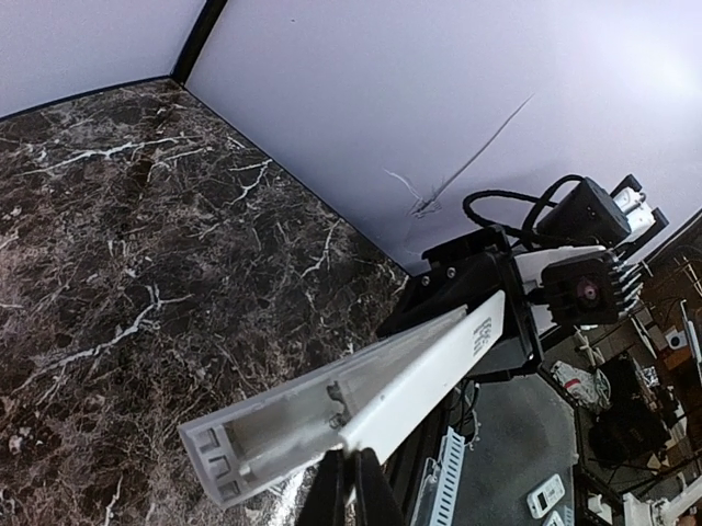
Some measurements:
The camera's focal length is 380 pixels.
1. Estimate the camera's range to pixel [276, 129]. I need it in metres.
About 0.740 m.
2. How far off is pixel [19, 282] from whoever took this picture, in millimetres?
About 281 mm.
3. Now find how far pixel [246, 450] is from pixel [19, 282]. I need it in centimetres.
About 34.4 cm.
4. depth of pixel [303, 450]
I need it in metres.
About 0.117 m.
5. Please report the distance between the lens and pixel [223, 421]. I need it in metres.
About 0.107 m.
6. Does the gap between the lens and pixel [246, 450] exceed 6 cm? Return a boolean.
True
